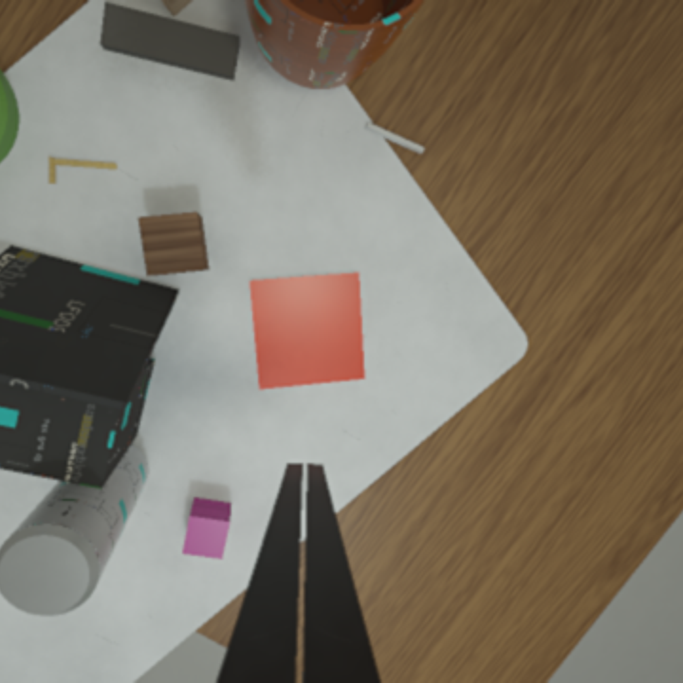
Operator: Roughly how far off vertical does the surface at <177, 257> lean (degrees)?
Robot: 90
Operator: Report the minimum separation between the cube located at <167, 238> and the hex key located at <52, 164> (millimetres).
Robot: 42
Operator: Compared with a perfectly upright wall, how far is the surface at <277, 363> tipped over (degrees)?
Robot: 90
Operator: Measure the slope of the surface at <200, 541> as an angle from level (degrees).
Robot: 0
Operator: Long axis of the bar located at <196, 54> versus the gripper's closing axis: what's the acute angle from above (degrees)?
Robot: 9
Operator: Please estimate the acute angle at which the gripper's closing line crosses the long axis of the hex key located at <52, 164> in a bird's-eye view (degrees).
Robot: 2
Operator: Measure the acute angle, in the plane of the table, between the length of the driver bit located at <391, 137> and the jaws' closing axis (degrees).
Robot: 19
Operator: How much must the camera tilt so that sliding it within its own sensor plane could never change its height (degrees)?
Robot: 14
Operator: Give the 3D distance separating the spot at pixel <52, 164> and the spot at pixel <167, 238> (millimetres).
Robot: 104
